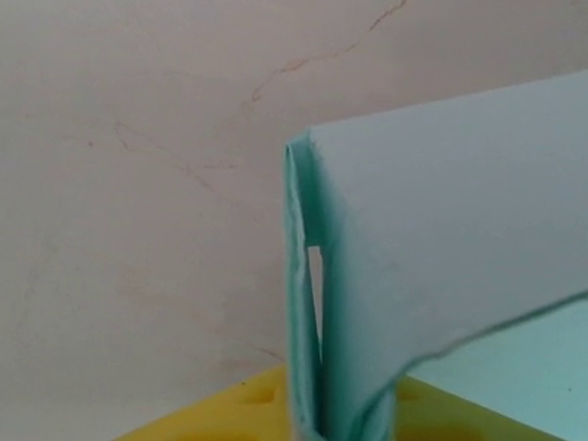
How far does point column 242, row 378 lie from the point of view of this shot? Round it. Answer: about 5 inches
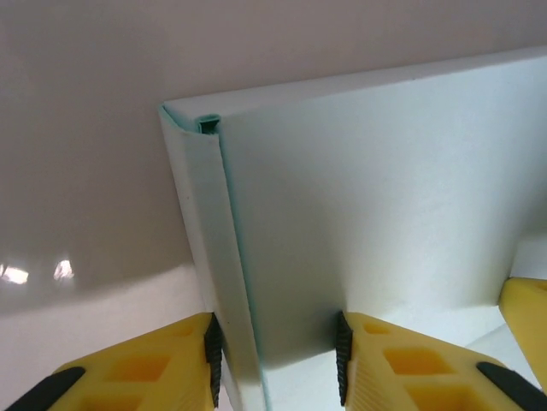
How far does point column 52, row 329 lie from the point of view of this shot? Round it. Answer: about 4 inches
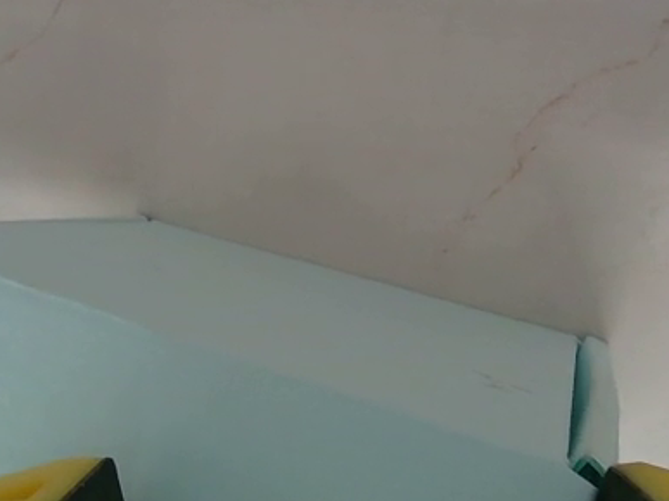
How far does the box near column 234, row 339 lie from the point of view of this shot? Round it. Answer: about 5 inches
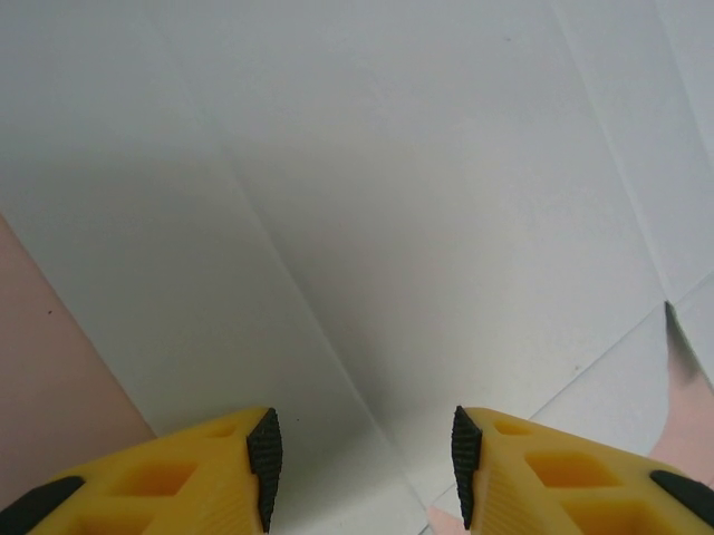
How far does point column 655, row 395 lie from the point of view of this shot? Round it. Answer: about 6 inches
